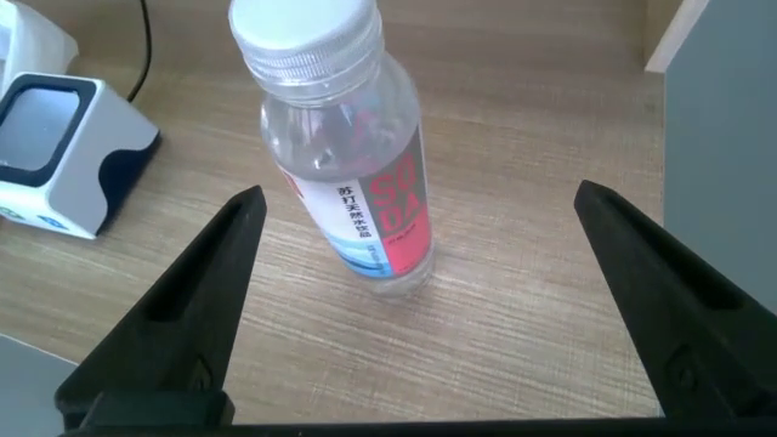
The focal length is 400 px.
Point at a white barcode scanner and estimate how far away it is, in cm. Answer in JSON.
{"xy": [79, 140], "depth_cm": 29.3}
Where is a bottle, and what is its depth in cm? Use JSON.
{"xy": [341, 109], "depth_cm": 11.6}
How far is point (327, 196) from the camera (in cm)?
14.2
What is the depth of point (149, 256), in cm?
30.8
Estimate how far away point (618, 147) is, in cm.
30.3
